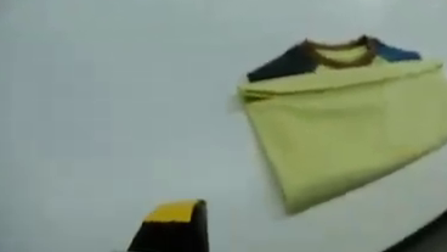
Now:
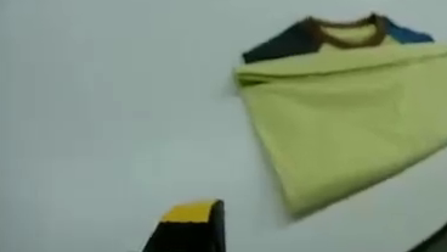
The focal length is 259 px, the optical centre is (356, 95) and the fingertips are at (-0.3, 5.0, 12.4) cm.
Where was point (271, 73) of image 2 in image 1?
[272, 90]
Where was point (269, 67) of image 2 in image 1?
[270, 85]
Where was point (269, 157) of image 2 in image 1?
[269, 162]
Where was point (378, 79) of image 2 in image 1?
[368, 94]
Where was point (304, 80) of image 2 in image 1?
[302, 97]
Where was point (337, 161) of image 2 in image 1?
[331, 164]
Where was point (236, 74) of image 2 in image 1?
[241, 92]
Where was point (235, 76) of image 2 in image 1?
[240, 93]
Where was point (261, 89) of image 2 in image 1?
[264, 104]
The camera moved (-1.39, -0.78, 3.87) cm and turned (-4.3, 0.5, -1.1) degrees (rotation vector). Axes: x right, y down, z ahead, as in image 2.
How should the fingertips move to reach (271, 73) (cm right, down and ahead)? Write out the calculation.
In image 1: (272, 90)
Lens distortion: small
With the camera's turn undone = (272, 90) rotated by (4.3, -0.5, 1.1) degrees = (269, 69)
Parallax in y = 69 − 73 = -4 px, too small to triangulate
Estimated depth ≈ 26.3 cm
Right of the camera ≈ -9.0 cm
Down from the camera ≈ -2.3 cm
From the fingertips = (right, down, depth) − fingertips = (-9.0, -2.3, 26.3) − (-0.3, 5.0, 12.4) = (-8.7, -7.3, 13.9) cm
If I closed now, would that point be between the fingertips? no
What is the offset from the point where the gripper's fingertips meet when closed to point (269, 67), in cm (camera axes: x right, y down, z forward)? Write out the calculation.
In image 1: (270, 85)
Lens distortion: small
With the camera's turn undone = (270, 85) rotated by (4.3, -0.5, 1.1) degrees = (267, 64)
Parallax in y = 64 − 67 = -3 px, too small to triangulate
Estimated depth ≈ 26.9 cm
Right of the camera ≈ -9.5 cm
Down from the camera ≈ -3.0 cm
From the fingertips = (right, down, depth) − fingertips = (-9.5, -3.0, 26.9) − (-0.3, 5.0, 12.4) = (-9.2, -8.0, 14.5) cm
If I closed now, would that point be between the fingertips? no
